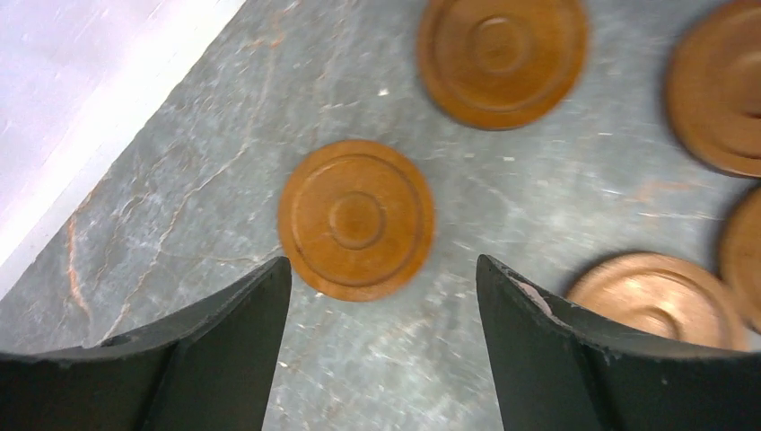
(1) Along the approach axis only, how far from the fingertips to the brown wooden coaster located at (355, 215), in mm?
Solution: 90 mm.
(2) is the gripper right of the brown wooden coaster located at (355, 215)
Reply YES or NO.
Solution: YES.
